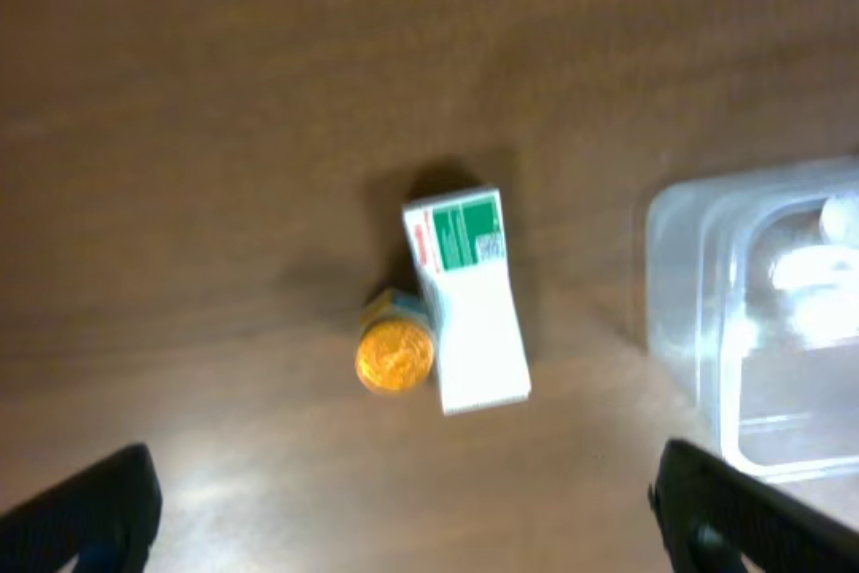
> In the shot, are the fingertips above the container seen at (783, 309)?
no
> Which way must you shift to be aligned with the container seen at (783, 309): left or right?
right
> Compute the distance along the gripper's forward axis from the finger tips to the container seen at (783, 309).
8.2 inches
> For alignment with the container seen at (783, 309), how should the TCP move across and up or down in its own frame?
right 9.1 inches, down 3.1 inches
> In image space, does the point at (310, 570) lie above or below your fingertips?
below
